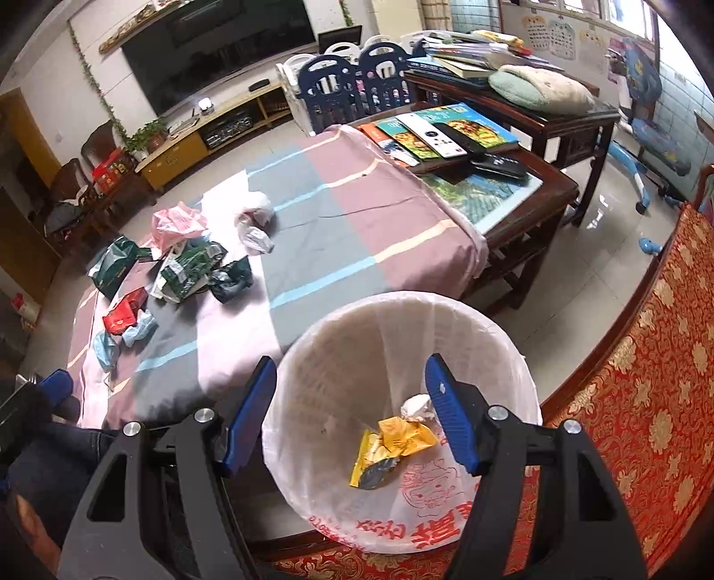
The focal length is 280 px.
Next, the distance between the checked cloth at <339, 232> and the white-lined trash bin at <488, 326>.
About 0.249 metres apart.
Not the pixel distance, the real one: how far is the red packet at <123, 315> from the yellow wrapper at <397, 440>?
It comes to 0.520 metres.
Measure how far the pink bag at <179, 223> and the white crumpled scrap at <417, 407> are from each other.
Estimated: 0.505 metres.
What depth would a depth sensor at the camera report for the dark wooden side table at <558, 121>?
0.369 metres from the camera.
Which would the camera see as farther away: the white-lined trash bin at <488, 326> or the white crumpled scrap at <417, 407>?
My answer is the white crumpled scrap.
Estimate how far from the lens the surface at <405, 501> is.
0.241 metres or so.
